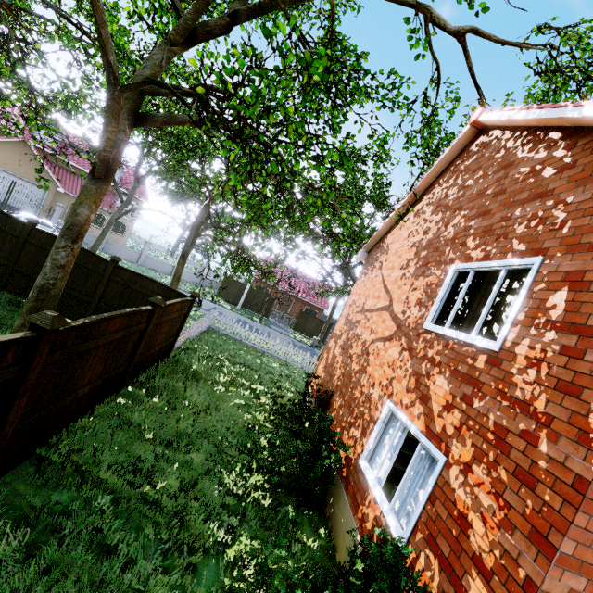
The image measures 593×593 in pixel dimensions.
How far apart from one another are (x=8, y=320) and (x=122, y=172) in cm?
3249

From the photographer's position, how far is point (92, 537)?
376cm

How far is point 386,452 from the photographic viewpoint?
536 centimetres

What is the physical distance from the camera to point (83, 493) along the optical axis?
4344mm

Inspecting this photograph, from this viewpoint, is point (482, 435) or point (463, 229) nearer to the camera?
point (482, 435)

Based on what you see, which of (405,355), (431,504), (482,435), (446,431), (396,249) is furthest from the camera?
(396,249)

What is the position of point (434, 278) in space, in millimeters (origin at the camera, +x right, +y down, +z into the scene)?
(2993, -393, 6449)

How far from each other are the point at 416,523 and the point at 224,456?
13.2 feet

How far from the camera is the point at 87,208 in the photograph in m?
6.41

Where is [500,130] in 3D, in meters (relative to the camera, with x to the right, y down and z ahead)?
(4.51, -3.67, 6.55)

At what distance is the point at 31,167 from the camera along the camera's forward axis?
25.0m

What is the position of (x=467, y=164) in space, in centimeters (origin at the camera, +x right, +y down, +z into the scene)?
(424, -328, 736)

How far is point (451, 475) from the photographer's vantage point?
382 centimetres

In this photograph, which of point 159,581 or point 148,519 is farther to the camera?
point 148,519

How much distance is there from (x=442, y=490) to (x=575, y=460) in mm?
1702

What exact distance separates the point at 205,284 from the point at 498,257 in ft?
112

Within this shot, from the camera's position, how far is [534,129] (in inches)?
213

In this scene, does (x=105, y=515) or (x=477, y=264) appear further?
(x=477, y=264)

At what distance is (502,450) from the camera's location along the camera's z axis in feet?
11.0

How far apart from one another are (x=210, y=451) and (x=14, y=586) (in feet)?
11.6

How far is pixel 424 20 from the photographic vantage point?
7.42 m

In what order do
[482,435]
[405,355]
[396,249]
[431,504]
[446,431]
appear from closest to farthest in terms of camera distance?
[482,435] → [431,504] → [446,431] → [405,355] → [396,249]

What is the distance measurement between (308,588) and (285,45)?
6.52 m
